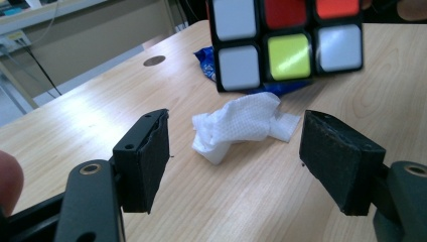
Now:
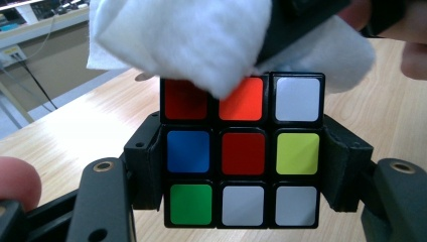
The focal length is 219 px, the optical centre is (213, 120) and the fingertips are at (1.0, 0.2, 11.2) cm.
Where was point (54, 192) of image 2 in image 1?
[66, 175]
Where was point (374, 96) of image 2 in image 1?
[397, 83]
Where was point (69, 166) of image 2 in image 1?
[80, 150]
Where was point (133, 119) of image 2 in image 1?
[143, 103]
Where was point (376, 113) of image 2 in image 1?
[400, 100]
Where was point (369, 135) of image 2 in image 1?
[393, 122]
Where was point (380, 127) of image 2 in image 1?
[405, 114]
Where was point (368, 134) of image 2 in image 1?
[392, 121]
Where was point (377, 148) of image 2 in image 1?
[402, 135]
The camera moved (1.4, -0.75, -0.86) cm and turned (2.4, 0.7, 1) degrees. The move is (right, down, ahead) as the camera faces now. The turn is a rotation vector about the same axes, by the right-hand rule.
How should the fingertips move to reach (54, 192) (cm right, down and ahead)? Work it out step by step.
In image 1: (66, 175)
Lens distortion: small
With the camera's turn undone = (66, 175) rotated by (-2.4, -0.7, -1) degrees = (61, 188)
Parallax in x = 61 − 54 = 7 px, too small to triangulate
Estimated depth ≈ 25.0 cm
Right of the camera ≈ -18.3 cm
Down from the camera ≈ 8.2 cm
From the fingertips = (right, down, depth) − fingertips = (-18.3, 8.2, 25.0) − (1.0, 0.2, 11.2) = (-19.3, 8.0, 13.8) cm
Between the fingers? no
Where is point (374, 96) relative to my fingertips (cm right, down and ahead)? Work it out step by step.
In image 1: (397, 83)
Lens distortion: small
With the camera's turn undone = (397, 83) rotated by (-2.4, -0.7, -1) degrees = (391, 90)
Parallax in x = 391 − 374 = 17 px
Pixels from centre = 391 − 213 = 178 px
Depth = (focal length × move right − pixels from centre × move ahead) ÷ parallax = (219 × 1.4 − 178 × (-0.86)) ÷ 17 = (306.6 − (-153.08)) ÷ 17 = 459.68 ÷ 17 = 27.0 cm
Right of the camera ≈ 20.0 cm
Down from the camera ≈ -3.1 cm
From the fingertips = (right, down, depth) − fingertips = (20.0, -3.1, 27.0) − (1.0, 0.2, 11.2) = (19.0, -3.3, 15.8) cm
Between the fingers? no
